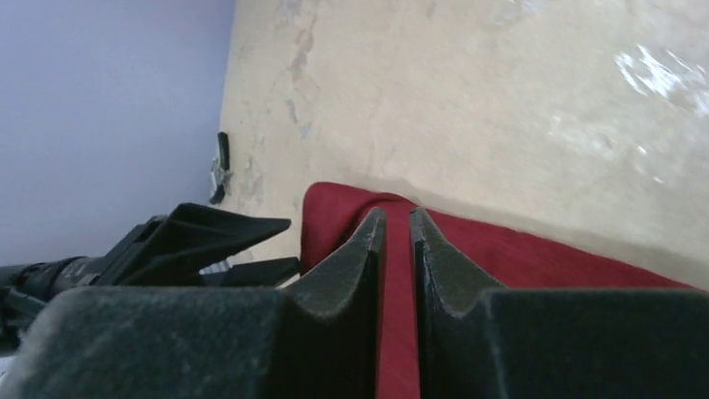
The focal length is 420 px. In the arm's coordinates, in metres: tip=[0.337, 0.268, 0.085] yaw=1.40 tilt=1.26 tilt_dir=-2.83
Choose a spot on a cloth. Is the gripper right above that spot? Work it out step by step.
Cloth: at (531, 262)
Where the gripper would land: (533, 217)
Offset right in the image ≈ 0.005 m
Offset up in the image ≈ -0.019 m
Image right, in the arm's axes = (cos(yaw), sin(yaw)) = (cos(1.40), sin(1.40)) = (0.170, 0.985)
Image up, in the arm's axes = (-sin(yaw), cos(yaw)) = (-0.985, 0.170)
Move = offset right × image right + offset up × image up = 0.005 × (0.170, 0.985) + (-0.019) × (-0.985, 0.170) = (0.020, 0.002) m
New position = tip + move = (0.337, 0.268) + (0.020, 0.002) = (0.357, 0.270) m
Length of the move = √(0.020² + 0.002²) = 0.02010 m
Lined up (within 0.02 m)? 0.02010 ≥ 0.02, so no
